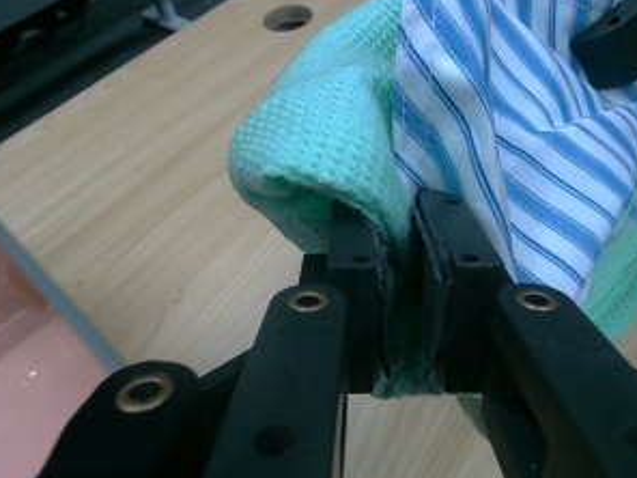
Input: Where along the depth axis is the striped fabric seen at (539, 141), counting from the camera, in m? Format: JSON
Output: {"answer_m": 0.106}
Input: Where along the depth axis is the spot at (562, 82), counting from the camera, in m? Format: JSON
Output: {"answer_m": 0.121}
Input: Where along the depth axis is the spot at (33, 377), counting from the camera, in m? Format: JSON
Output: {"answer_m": 0.272}
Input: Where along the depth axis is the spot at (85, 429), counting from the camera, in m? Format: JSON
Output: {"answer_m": 0.056}
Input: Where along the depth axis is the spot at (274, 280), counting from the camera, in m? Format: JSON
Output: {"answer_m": 0.287}
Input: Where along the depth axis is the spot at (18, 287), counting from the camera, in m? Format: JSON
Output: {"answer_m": 0.287}
